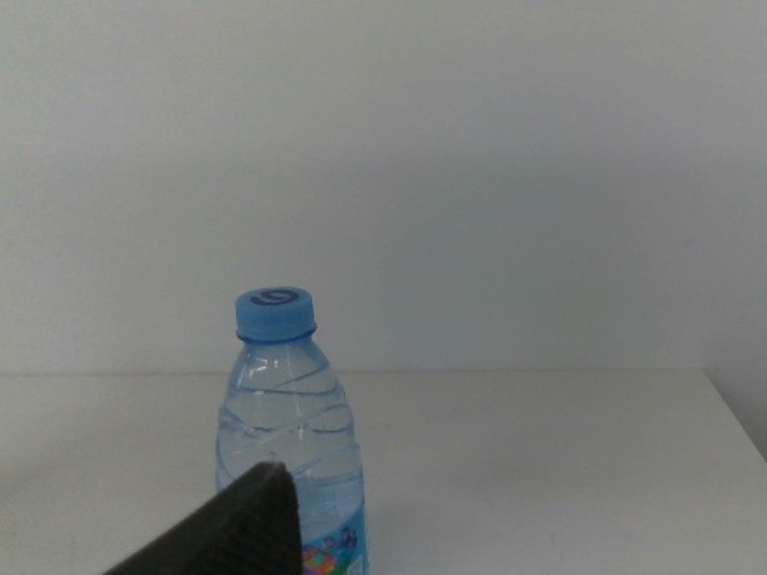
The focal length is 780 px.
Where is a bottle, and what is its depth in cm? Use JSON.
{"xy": [287, 424], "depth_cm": 32.4}
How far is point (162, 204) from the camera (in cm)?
59.2
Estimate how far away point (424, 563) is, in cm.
41.7
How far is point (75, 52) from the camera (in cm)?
55.1
